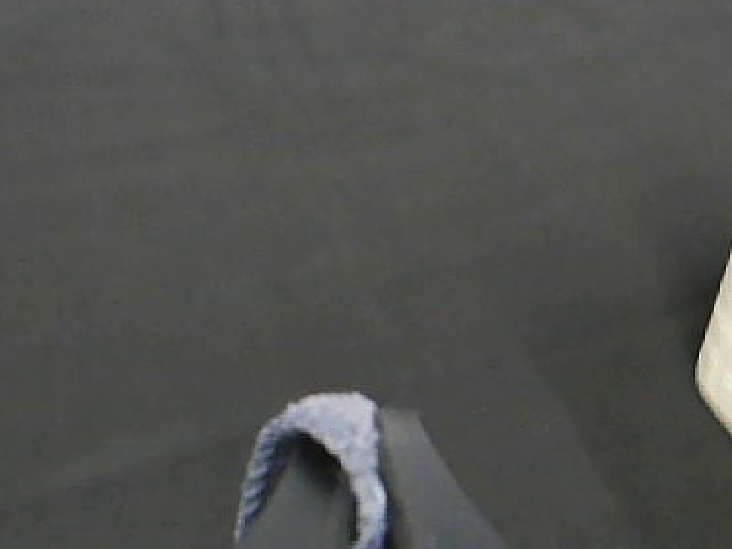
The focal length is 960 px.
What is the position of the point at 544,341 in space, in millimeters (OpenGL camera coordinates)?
(123, -46, -668)

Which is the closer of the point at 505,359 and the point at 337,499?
the point at 337,499

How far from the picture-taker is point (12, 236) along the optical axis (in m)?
0.720

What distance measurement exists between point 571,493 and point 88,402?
1.016 ft

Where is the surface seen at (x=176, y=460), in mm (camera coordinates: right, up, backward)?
(-117, -114, -599)

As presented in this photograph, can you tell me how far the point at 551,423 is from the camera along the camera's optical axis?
2.048 ft

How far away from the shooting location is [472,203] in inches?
29.79

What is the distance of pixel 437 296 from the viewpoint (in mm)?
692

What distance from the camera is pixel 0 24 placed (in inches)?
35.52

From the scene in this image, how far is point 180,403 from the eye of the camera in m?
0.627

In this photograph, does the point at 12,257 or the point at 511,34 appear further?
the point at 511,34

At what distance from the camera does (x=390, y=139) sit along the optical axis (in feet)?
2.649

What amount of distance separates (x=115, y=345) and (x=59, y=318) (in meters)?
0.049

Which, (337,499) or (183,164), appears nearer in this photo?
(337,499)

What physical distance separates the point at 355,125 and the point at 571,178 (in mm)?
187

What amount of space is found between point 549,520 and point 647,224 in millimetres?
272

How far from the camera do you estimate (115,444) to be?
1.988 ft

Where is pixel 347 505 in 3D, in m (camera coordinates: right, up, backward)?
(-0.002, -0.022, -0.095)

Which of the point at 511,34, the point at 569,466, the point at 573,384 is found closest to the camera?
the point at 569,466

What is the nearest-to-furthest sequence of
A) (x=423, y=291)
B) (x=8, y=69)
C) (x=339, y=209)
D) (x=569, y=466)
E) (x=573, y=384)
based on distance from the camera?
1. (x=569, y=466)
2. (x=573, y=384)
3. (x=423, y=291)
4. (x=339, y=209)
5. (x=8, y=69)

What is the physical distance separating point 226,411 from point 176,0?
0.486 metres

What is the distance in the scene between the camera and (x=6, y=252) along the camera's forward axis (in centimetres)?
70.9

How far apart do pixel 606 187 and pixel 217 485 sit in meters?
0.391
